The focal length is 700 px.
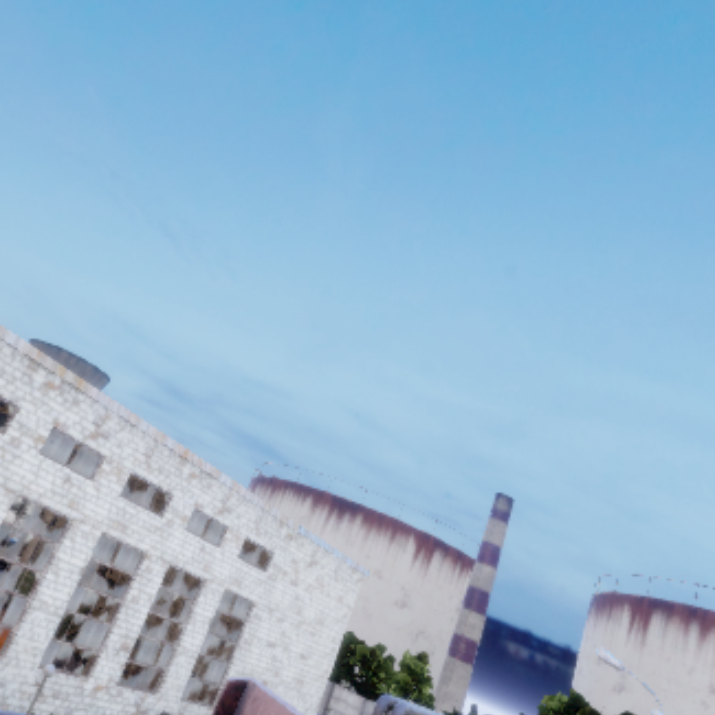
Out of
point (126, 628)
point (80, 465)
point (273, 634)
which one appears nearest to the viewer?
point (126, 628)

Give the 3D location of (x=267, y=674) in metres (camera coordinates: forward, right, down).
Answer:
(37.80, -5.07, 16.50)

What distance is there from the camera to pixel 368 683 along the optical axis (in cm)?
6356

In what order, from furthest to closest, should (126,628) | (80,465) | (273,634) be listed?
(80,465) → (273,634) → (126,628)

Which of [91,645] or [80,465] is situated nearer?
[91,645]

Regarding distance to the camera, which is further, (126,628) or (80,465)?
(80,465)

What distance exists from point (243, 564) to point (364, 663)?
3410 cm

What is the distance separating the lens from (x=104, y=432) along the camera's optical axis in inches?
1019

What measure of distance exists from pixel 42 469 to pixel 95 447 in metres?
2.34

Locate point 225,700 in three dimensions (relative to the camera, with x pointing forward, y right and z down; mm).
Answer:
(11473, -2213, 5472)

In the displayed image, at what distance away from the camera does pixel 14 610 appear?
42079 millimetres

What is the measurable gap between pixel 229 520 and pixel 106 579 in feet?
38.4

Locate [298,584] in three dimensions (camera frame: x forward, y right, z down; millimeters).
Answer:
(39241, -3593, 12255)

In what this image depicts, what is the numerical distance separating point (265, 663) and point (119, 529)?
14311mm

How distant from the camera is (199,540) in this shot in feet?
104

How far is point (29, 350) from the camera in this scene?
22230 mm

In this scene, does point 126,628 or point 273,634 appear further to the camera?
point 273,634

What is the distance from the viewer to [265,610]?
36840 millimetres

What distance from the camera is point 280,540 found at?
1466 inches

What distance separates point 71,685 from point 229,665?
10.1 m

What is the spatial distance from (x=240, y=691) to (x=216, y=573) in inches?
882

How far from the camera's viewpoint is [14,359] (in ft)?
72.3

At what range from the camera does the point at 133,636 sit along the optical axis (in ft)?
94.4
